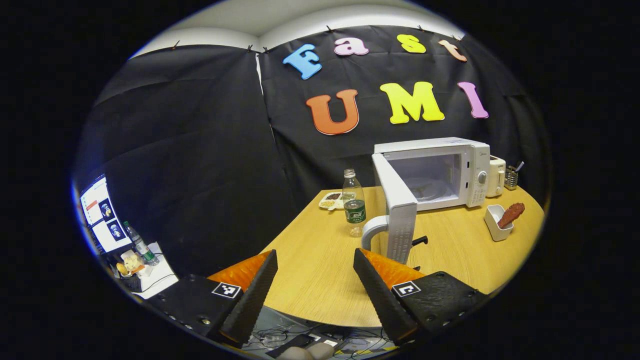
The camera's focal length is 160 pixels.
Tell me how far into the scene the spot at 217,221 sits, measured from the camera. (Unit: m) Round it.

0.66

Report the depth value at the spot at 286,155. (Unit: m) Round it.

0.94

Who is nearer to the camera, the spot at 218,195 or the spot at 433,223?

spot at 433,223

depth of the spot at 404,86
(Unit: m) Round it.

0.64

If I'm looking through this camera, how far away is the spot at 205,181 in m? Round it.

0.63

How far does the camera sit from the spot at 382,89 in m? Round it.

0.69

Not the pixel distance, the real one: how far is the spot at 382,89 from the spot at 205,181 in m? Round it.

1.07

